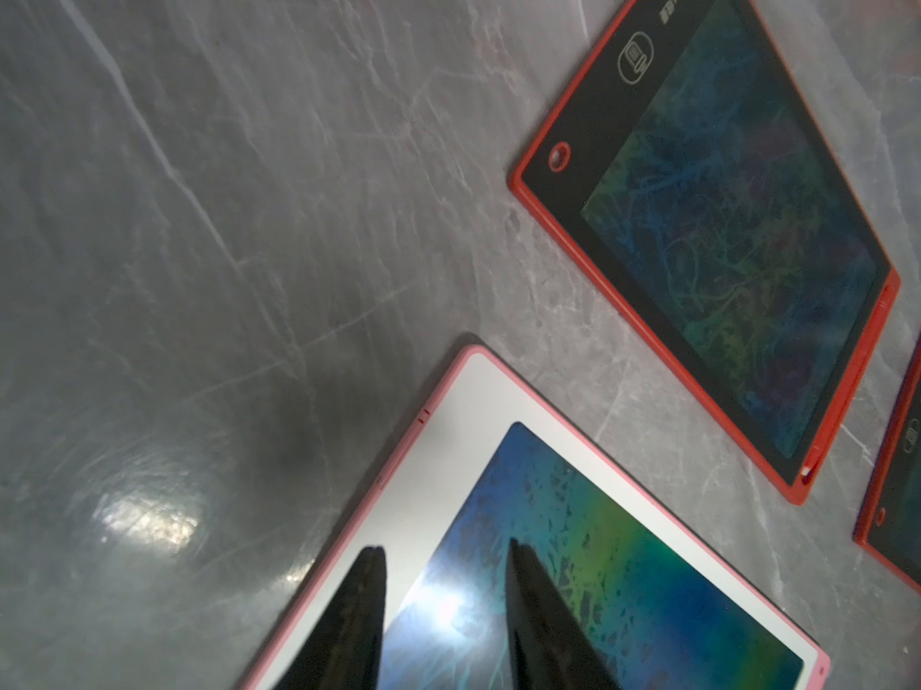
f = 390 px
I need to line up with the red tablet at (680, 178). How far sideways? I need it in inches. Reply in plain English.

The left/right displacement of the red tablet at (680, 178) relative to the tool tip is 3.7 inches right.

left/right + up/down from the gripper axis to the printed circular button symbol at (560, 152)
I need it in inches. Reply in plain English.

To center the printed circular button symbol at (560, 152) on the tool axis, the gripper moves 1.5 inches right and 3.3 inches up.

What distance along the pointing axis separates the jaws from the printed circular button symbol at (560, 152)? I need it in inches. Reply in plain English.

Along the tool axis, the printed circular button symbol at (560, 152) sits beyond the tool tip by 3.7 inches.

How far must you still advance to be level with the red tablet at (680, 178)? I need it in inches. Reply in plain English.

Only counting the approach direction, the red tablet at (680, 178) is forward of the fingertip plane by 4.5 inches.

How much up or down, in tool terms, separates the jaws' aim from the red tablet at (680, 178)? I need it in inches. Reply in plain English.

In the eye-in-hand camera, the up/down gap between the gripper's aim and the red tablet at (680, 178) is 2.9 inches up.

